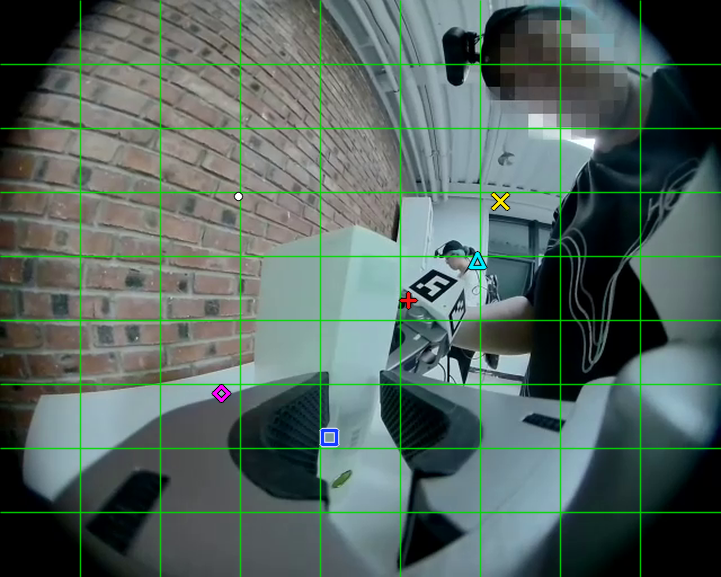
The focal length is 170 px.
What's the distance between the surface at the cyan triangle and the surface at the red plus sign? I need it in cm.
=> 265.7 centimeters
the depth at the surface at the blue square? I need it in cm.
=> 10.5 centimeters
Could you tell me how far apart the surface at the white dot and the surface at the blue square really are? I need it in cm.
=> 53.7 centimeters
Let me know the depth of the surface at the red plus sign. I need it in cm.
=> 23.1 centimeters
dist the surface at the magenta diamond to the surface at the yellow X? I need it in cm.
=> 359.6 centimeters
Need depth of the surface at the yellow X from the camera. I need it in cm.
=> 210.2 centimeters
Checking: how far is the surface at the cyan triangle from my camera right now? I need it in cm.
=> 222.4 centimeters
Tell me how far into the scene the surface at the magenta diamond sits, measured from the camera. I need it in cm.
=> 28.9 centimeters
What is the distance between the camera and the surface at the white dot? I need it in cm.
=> 36.7 centimeters
